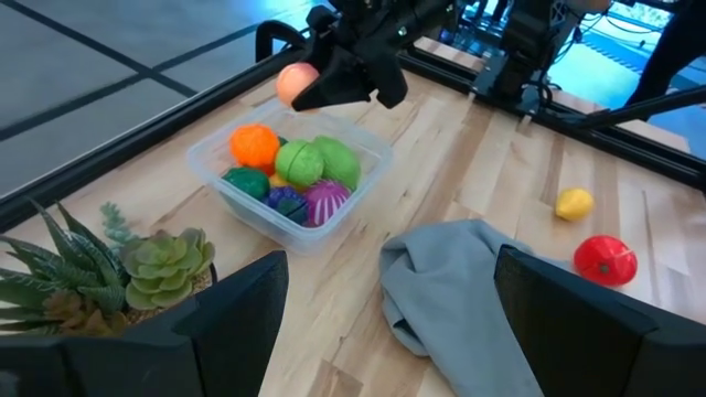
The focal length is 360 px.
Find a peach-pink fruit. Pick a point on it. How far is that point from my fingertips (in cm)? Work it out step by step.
Where the fingertips would meet: pixel (389, 264), depth ≈ 11.0 cm
Peach-pink fruit: pixel (295, 82), depth ≈ 36.7 cm
Ahead = object depth - fingertip depth = 36.7 - 11.0 = 25.7 cm
Right of the fingertips ≈ -7.3 cm
Down from the fingertips ≈ -14.2 cm
Total distance = √(ahead² + right² + down²) = √(25.7² + (-7.3)² + (-14.2)²) = 30.3 cm
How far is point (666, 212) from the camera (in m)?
0.536
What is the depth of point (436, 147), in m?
0.547
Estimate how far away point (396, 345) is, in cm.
32.6
